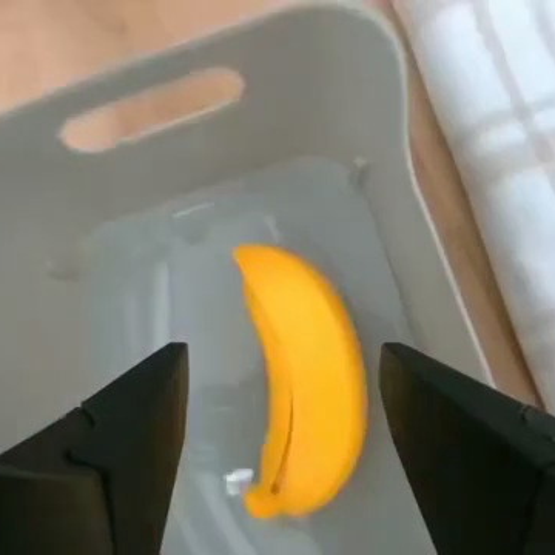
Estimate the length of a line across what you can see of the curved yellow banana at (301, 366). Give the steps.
Real size ≈ 8.4 cm
Edge pixels: (296, 257), (309, 512)
Apparent size = sqrt((309 - 296)^2 + (512 - 257)^2) = 255 px
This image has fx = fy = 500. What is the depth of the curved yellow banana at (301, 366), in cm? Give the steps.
Distance = focal length * real size / apparent size = 500 * 8.4 / 255 = 16.5 cm
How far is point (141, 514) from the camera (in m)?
0.073
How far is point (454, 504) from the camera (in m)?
0.077
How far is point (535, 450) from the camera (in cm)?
6.2
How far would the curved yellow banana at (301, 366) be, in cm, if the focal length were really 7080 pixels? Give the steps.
Distance = focal length * real size / apparent size = 7080 * 8.4 / 255 = 233.2 cm
